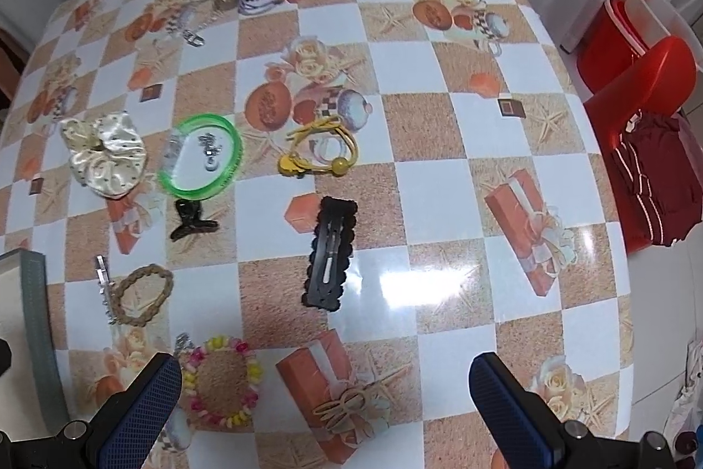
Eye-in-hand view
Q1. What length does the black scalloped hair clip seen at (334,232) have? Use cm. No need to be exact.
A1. Approximately 8 centimetres.

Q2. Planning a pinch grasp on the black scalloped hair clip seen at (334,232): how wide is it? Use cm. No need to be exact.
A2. Approximately 3 centimetres.

